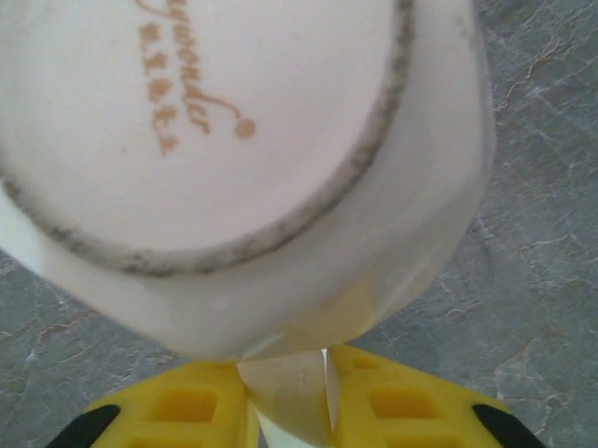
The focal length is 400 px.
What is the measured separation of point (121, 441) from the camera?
5.5 centimetres

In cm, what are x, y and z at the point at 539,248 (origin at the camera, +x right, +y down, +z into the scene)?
(8.2, 0.8, 13.4)

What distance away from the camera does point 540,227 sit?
135mm

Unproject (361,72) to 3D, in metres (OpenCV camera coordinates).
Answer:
(0.008, -0.019, 0.050)

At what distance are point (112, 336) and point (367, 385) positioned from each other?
0.409ft

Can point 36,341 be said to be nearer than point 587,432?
No

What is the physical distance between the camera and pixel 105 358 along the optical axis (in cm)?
15.8

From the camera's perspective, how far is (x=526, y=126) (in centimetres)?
13.7

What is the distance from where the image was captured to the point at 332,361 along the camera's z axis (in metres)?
0.081

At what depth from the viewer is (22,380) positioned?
16.4 centimetres

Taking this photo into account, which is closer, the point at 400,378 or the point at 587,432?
the point at 400,378

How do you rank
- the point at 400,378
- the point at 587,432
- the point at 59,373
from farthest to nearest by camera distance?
the point at 59,373 → the point at 587,432 → the point at 400,378

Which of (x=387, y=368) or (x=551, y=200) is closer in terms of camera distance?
(x=387, y=368)

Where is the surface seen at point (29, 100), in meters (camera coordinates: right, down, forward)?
(-0.037, -0.017, 0.053)

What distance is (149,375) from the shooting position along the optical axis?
155mm

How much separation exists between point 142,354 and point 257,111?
13.7 centimetres

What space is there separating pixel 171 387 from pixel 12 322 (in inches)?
5.46

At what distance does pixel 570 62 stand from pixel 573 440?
127mm

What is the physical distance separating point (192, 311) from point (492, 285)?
0.117 meters

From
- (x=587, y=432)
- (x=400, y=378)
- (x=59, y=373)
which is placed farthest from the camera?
(x=59, y=373)

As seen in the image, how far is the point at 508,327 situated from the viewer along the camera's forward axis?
0.442 ft

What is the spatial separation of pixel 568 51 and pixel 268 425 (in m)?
0.152

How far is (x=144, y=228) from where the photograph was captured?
5.1 cm
